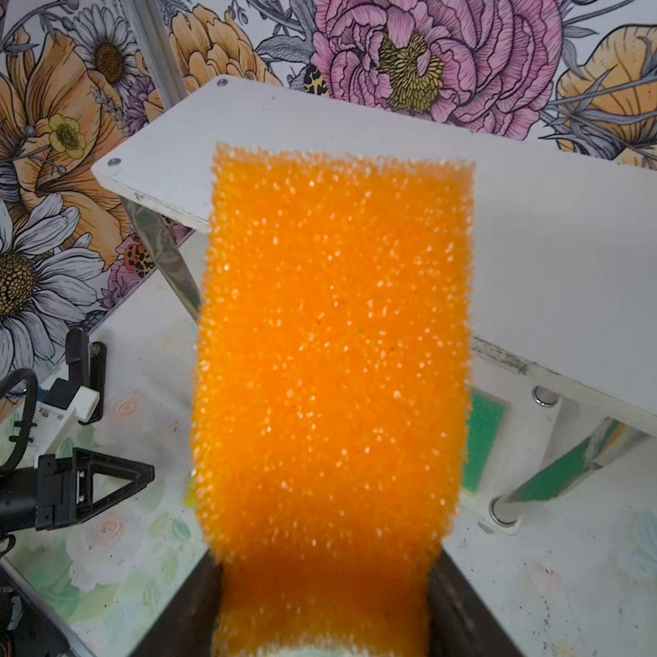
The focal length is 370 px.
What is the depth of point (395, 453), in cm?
8.3
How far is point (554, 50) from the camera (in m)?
0.412
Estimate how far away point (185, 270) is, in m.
0.484
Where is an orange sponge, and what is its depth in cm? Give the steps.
Position in the image: (333, 351)
Edge pixels: (194, 399), (466, 417)
Apparent size = sqrt((466 - 194)^2 + (417 - 399)^2) = 273 px
Real size: about 6.3 cm
Depth = focal length * real size / apparent size = 370 * 6.3 / 273 = 8.5 cm
